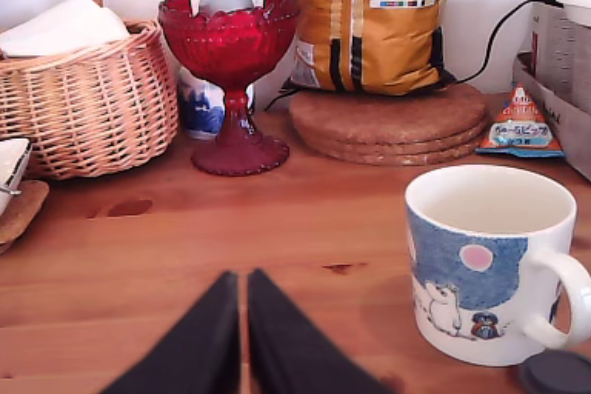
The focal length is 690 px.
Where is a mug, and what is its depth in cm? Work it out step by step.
Position in the image: (470, 302)
Edge pixels: (493, 167), (511, 363)
Size in pixels = √((511 - 493)² + (363 - 167)²) = 197 px
Actual size ≈ 10.6 cm
Distance = focal length · actual size / size in pixels = 690 · 10.6 / 197 = 37.1 cm
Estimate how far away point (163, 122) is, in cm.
64.9
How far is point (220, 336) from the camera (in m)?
0.104
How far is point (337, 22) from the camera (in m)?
0.651
